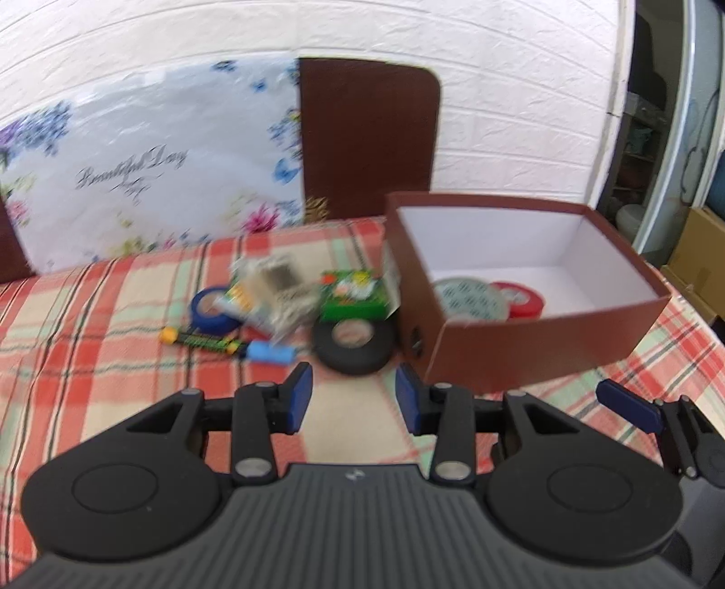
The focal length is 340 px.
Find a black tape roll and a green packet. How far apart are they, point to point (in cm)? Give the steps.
Black tape roll: pixel (351, 346), depth ≈ 29.0 cm
Green packet: pixel (351, 293), depth ≈ 31.5 cm
Gap across the image ≈ 4.6 cm
Depth gap = 31.5 - 29.0 = 2.5 cm
Total distance = sqrt(gap across the image^2 + depth gap^2) = sqrt(4.6^2 + 2.5^2) = 5.2 cm
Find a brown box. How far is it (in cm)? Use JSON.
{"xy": [602, 295], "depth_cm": 34.0}
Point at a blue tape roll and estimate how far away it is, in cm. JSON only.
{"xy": [207, 320], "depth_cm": 30.2}
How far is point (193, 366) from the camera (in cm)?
27.7
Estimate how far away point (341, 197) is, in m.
0.479
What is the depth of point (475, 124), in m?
0.484
